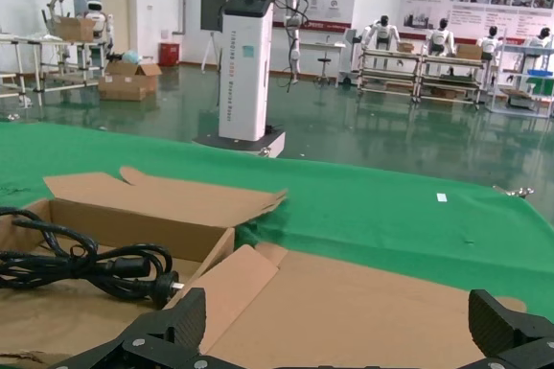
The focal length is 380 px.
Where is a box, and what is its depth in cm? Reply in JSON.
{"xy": [465, 51], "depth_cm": 581.7}
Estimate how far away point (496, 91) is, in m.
5.83
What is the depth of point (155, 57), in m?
6.68
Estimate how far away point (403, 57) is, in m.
5.94
